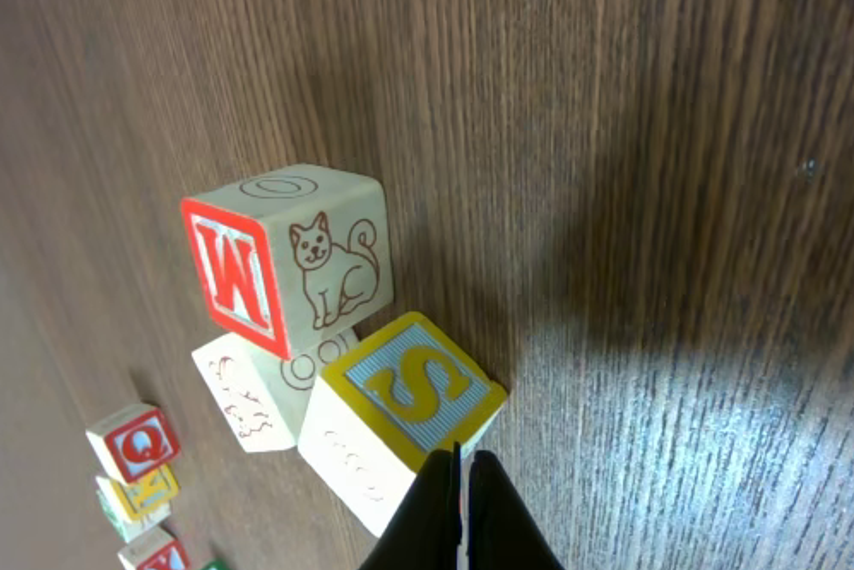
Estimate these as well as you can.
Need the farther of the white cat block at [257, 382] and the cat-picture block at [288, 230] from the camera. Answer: The white cat block
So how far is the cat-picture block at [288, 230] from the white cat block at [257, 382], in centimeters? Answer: 4.3 cm
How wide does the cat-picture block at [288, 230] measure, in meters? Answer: 0.041 m
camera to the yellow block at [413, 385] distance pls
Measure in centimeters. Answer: 11.2 cm
